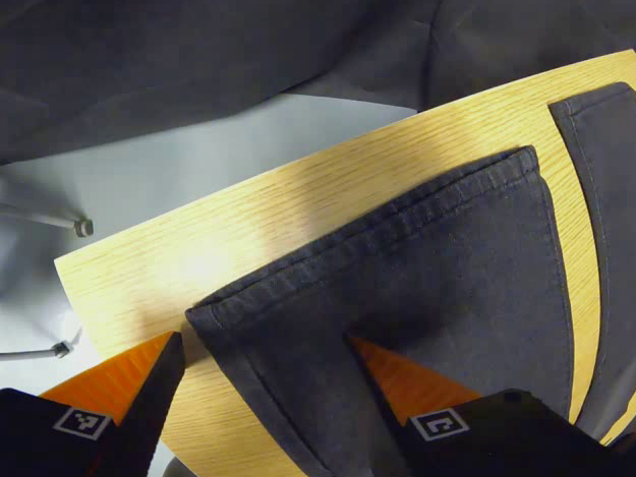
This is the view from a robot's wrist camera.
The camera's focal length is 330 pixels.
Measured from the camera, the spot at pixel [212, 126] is 89.5 centimeters away.
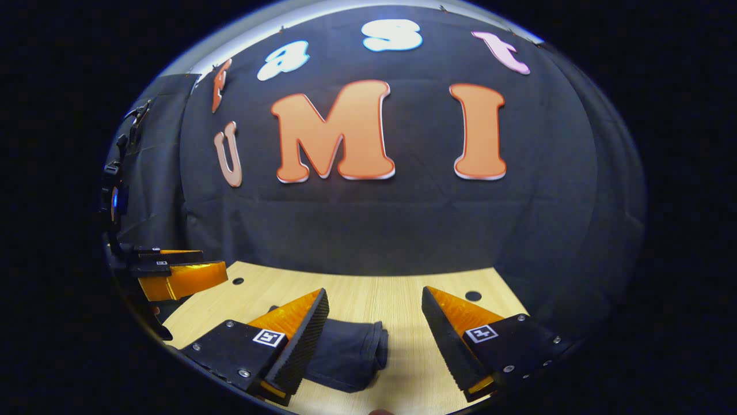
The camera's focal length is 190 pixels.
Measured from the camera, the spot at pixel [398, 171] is 45.4 centimeters away.
